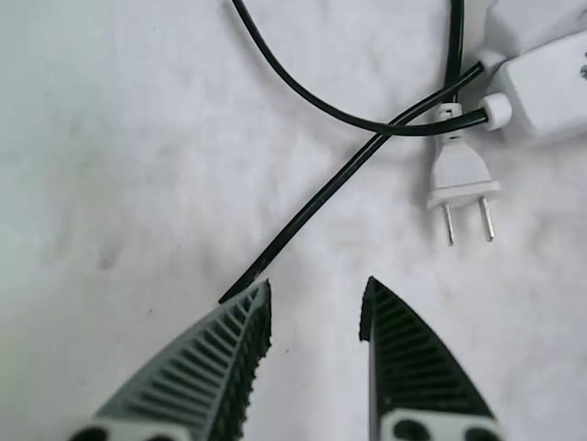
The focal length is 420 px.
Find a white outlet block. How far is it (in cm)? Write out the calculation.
Pixel: (550, 83)
Opposite edges: (532, 49), (561, 138)
Size in the image = √((561 − 532)² + (138 − 49)²) = 94 px
Actual size ≈ 2.6 cm
Distance = focal length × actual size / size in the image = 420 × 2.6 / 94 = 11.6 cm
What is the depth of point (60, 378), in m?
0.15
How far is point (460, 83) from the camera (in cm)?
13.4
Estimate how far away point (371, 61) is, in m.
0.14
